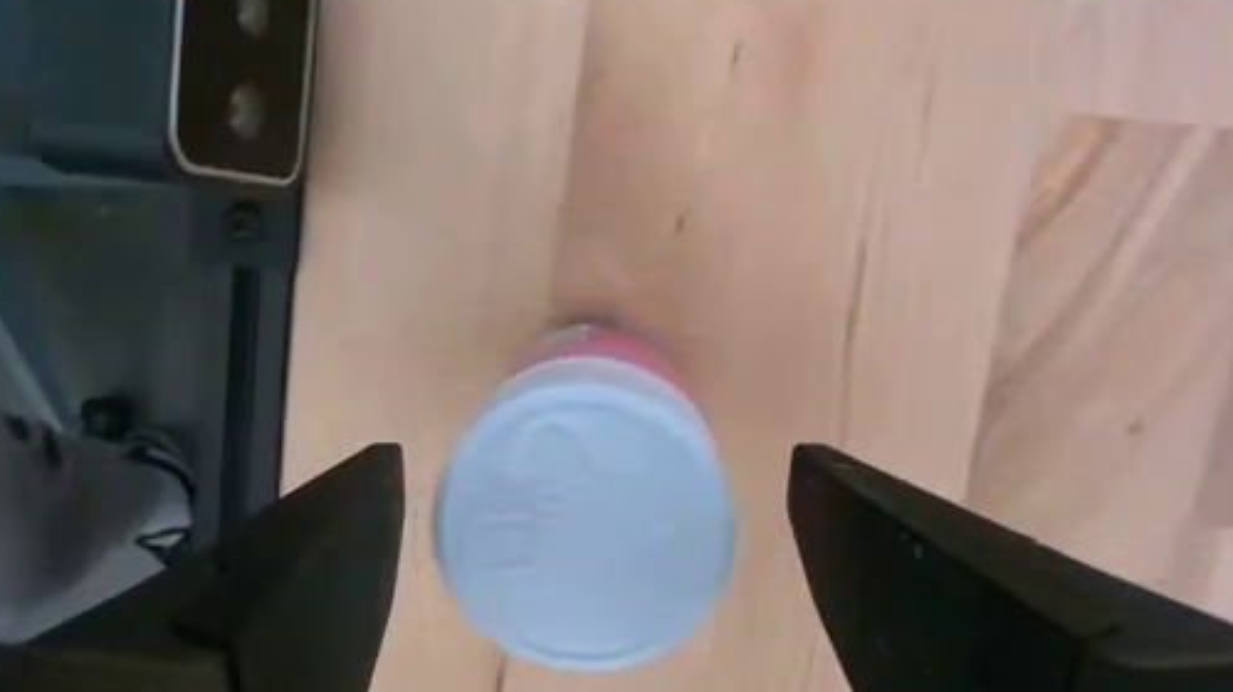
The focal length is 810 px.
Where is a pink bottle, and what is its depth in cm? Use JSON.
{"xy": [586, 517], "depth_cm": 9.2}
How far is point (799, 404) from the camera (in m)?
0.17
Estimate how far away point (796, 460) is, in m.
0.11
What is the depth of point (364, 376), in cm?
17.5
